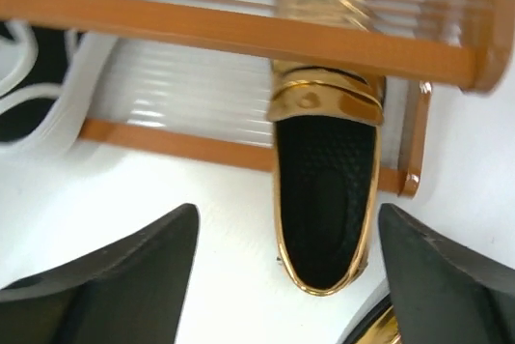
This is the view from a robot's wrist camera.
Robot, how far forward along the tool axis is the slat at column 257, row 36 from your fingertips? about 9 cm
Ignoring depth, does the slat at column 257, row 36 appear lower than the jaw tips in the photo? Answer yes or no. no
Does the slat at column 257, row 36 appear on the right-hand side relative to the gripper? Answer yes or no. no
